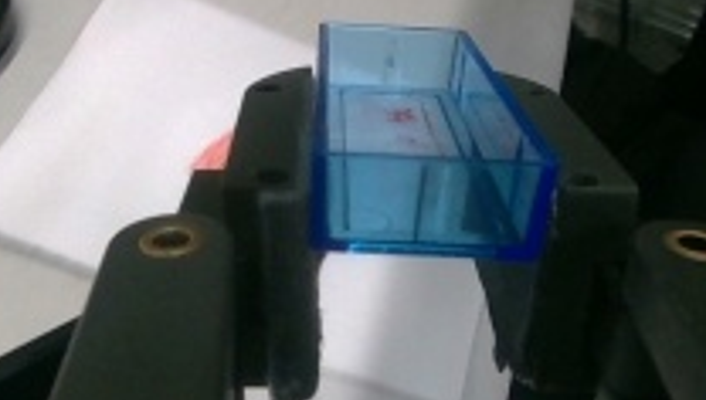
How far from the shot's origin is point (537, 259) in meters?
0.087

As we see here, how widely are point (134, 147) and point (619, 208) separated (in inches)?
6.80

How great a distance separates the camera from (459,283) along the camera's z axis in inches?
8.90

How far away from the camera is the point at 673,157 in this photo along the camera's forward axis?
0.321 metres

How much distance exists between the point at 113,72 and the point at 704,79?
36.4 centimetres

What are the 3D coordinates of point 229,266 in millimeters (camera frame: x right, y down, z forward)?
(-13, 7, 75)

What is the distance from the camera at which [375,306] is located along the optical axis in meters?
0.215

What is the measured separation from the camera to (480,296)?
0.225m

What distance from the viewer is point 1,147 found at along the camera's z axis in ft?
0.708

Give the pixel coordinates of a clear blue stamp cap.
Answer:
(415, 144)

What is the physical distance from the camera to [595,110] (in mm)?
354

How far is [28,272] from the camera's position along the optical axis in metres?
0.198

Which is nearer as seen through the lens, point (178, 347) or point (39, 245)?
point (178, 347)

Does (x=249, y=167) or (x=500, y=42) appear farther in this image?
(x=500, y=42)

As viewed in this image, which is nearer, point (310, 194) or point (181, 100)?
point (310, 194)

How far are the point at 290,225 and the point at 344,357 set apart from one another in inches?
5.12

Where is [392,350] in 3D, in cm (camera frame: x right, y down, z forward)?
(1.1, 4.3, 20.9)

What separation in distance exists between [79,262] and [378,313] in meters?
0.086
